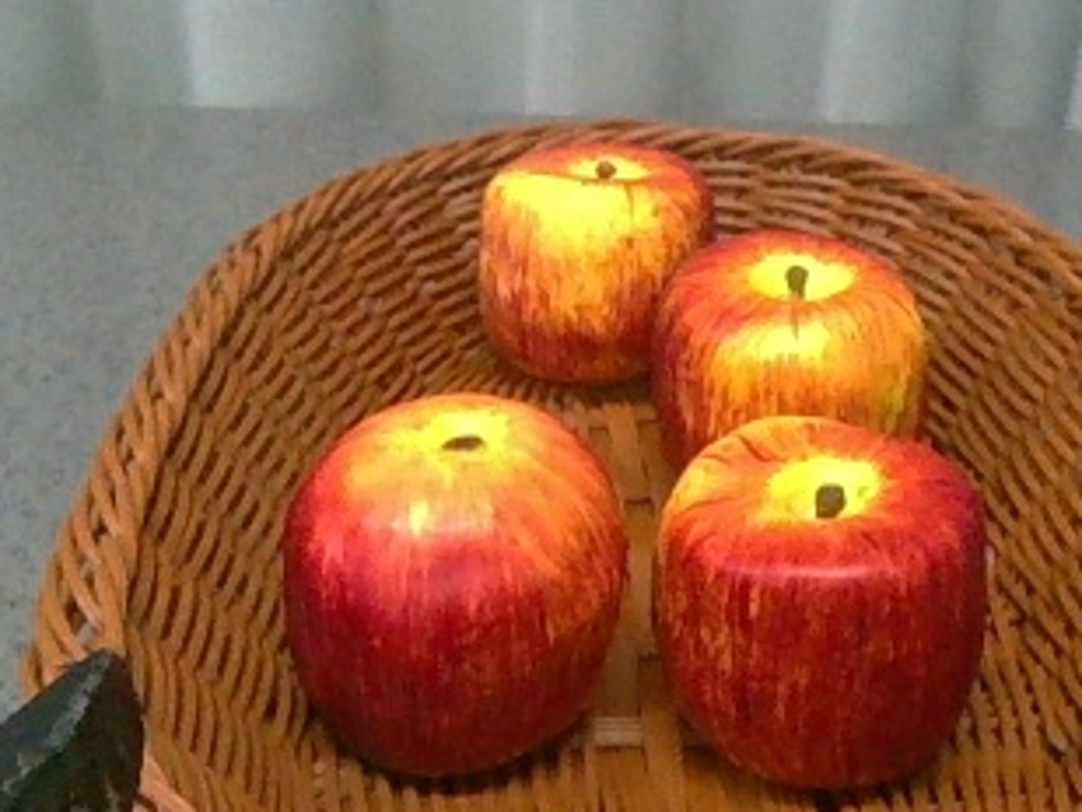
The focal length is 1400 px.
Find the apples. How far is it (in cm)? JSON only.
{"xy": [821, 589], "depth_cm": 24.8}
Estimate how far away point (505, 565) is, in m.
0.252
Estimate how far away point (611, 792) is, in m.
0.275
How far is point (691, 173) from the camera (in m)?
0.405
